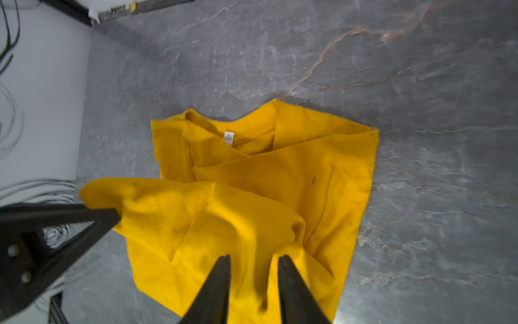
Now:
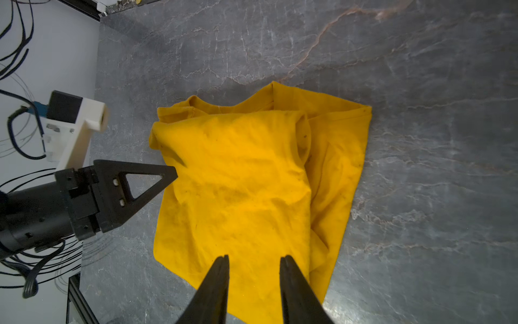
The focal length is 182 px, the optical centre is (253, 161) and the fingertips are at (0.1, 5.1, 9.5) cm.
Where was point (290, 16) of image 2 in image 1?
[292, 32]
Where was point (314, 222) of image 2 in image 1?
[318, 248]
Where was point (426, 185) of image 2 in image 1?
[436, 212]
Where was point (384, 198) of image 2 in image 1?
[392, 224]
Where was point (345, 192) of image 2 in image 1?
[352, 218]
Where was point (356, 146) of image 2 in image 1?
[363, 171]
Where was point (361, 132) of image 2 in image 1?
[368, 157]
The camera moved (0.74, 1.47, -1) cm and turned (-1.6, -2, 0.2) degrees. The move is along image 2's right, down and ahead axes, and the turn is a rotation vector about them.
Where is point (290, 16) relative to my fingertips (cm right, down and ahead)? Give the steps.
In image 1: (292, 32)
Lens distortion: small
Without the rotation = (292, 32) rotated by (1.6, 2, -0.2) degrees = (299, 23)
Shift in x = 299 − 290 = 9 px, too small to triangulate
Estimated depth ≈ 19.8 cm
Right of the camera ≈ 4.0 cm
Down from the camera ≈ -14.8 cm
From the fingertips = (right, down, depth) − fingertips = (4.0, -14.8, 19.8) − (0.1, 5.1, 9.5) = (3.9, -19.9, 10.3) cm
If I closed now, would that point be between the fingertips? no
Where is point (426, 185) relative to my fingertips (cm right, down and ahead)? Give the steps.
In image 1: (436, 212)
Lens distortion: small
Without the rotation = (436, 212) rotated by (1.6, 2, -0.2) degrees = (448, 208)
Shift in y = 208 − 185 = 23 px
Pixels from centre = 208 − 161 = 47 px
Depth = (focal length × move down − pixels from centre × move ahead) / shift = (182 × 1.47 − 47 × (-1)) / 23 = (267.54 − (-47)) / 23 = 314.54 / 23 = 13.7 cm
Right of the camera = (x − centre x) × depth / focal length = (426 − 253) × 13.7 / 182 = 13.0 cm
Down from the camera = (y − centre y) × depth / focal length = (185 − 161) × 13.7 / 182 = 1.8 cm
From the fingertips = (right, down, depth) − fingertips = (13.0, 1.8, 13.7) − (0.1, 5.1, 9.5) = (12.9, -3.3, 4.2) cm
If I closed now, would that point be between the fingertips? no
